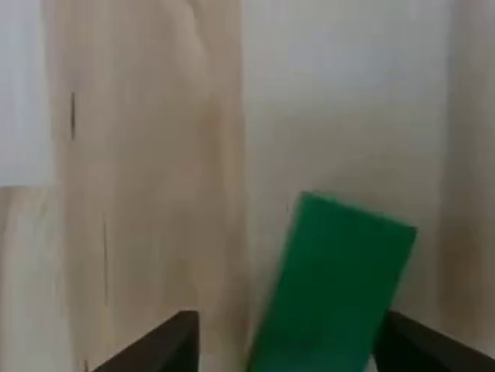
**Question:** Find how much the green block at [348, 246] is above or below the end effector axis, per the wrist camera. Roughly is fine.
**Answer:** Up: 21 millimetres

**Question:** What is the depth value of the green block? Roughly is fine.
**Answer:** 100 millimetres

**Question:** Sideways, where's the green block compared to the fingertips? Roughly is fine.
**Answer:** Right: 11 millimetres

